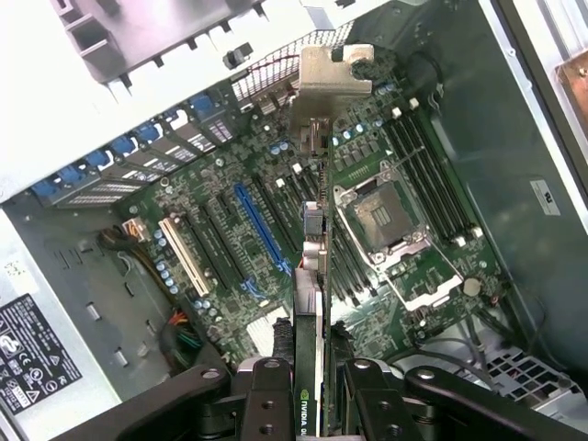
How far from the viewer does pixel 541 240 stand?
0.991 ft

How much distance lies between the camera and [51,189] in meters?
0.25

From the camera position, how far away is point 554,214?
27.1 centimetres

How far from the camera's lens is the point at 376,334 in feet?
1.27

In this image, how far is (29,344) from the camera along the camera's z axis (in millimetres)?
227

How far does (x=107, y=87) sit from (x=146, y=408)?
1.255ft

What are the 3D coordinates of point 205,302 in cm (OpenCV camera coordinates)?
(-9.0, 8.0, 37.0)

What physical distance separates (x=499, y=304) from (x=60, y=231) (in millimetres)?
436

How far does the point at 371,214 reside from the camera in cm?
37.6

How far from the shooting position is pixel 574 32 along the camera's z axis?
393 mm

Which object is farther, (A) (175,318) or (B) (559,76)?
(B) (559,76)

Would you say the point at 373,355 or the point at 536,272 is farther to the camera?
the point at 373,355

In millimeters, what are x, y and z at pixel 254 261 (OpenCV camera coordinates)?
(-41, 38, 376)

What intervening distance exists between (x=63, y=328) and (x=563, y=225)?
35.4 centimetres

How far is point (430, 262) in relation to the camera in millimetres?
383

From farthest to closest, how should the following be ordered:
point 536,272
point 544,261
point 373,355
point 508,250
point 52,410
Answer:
point 373,355, point 508,250, point 536,272, point 544,261, point 52,410

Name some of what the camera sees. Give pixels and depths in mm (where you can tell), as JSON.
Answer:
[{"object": "processor socket", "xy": [385, 215], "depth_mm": 377}, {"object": "gpu", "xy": [313, 276]}]

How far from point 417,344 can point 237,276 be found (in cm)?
20.3
